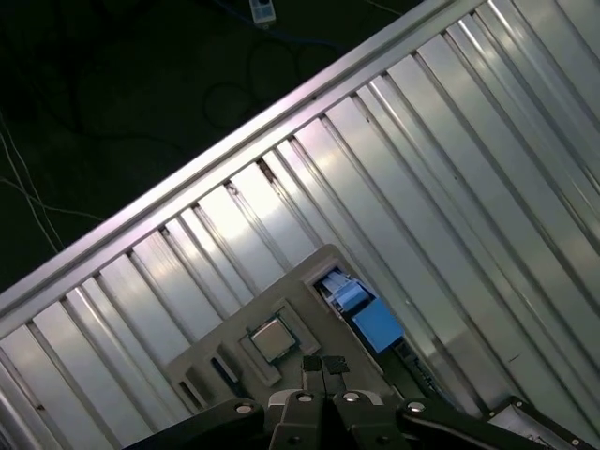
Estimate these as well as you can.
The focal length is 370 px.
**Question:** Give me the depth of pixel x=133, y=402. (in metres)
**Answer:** 0.367 m

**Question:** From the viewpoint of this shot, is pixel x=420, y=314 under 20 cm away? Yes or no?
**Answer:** No

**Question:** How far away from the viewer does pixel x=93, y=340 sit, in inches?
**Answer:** 14.5 in

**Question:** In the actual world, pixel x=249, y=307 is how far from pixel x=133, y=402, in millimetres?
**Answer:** 151 mm

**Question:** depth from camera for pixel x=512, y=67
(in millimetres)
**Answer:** 399 mm

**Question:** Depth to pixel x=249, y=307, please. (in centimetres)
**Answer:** 36.6 cm

